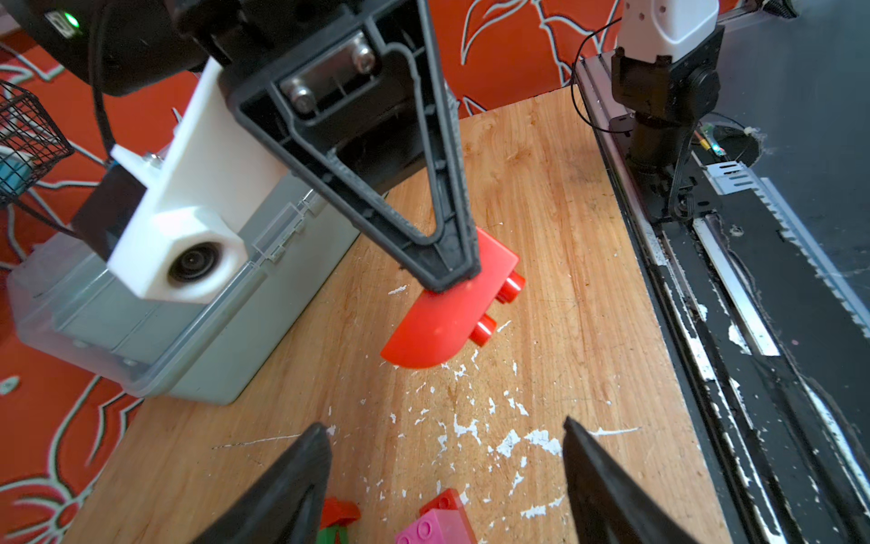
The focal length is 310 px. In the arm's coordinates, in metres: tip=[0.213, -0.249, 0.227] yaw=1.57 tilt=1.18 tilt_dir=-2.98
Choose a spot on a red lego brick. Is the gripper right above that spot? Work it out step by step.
Red lego brick: pixel (447, 320)
Spot straight below the gripper: (532, 493)
Gap right in the image ≈ 0.009 m (measured parallel to the ground, though from here the point appears left of the landing spot)
Gap up in the image ≈ 0.027 m
Image right, in the arm's axes = (cos(yaw), sin(yaw)) = (cos(1.57), sin(1.57)) = (0.001, 1.000)
Image up, in the arm's axes = (-sin(yaw), cos(yaw)) = (-1.000, 0.001)
Move = gap right * image right + gap up * image up = 0.009 * (0.001, 1.000) + 0.027 * (-1.000, 0.001) = (-0.027, 0.009) m
Target = tip + move = (0.213, -0.249) + (-0.027, 0.009) = (0.186, -0.240) m
Length of the move = sqrt((-0.027)^2 + 0.009^2) = 0.028 m
Lined up (within 0.02 m)? 0.028 >= 0.02, so no
